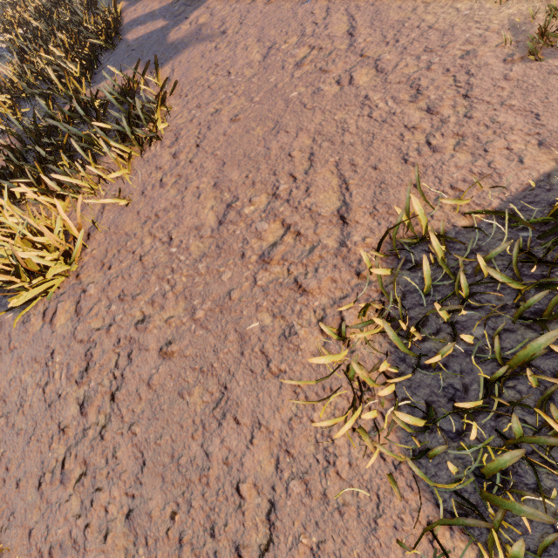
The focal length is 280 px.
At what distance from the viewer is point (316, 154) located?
4.91 metres

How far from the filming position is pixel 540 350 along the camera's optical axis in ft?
7.47

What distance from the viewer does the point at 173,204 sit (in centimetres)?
538

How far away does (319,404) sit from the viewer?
3.15m

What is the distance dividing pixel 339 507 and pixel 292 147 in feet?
17.3

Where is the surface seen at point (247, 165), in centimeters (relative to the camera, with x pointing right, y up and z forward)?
(-61, 216, 531)

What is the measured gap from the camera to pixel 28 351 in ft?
16.0

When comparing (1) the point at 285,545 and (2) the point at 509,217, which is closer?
(1) the point at 285,545

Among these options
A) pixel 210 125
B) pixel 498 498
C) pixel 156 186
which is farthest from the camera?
pixel 210 125

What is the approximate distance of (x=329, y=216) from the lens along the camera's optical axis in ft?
14.0

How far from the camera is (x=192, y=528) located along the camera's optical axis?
10.1 ft

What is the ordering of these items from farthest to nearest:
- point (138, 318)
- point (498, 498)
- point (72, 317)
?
point (72, 317), point (138, 318), point (498, 498)

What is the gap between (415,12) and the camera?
5.86 m

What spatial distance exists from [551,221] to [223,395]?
4.50 metres

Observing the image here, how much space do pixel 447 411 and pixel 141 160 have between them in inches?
286

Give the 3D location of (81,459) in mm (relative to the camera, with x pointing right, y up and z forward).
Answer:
(-2751, -2520, 3887)

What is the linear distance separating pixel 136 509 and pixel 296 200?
472 centimetres

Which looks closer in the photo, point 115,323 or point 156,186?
point 115,323

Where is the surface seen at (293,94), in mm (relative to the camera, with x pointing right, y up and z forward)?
(304, 3898, 5898)

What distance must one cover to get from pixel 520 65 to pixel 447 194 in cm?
277

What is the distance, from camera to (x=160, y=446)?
3.53 m

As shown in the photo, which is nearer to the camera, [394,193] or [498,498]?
[498,498]

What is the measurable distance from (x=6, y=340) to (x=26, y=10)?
63.3ft
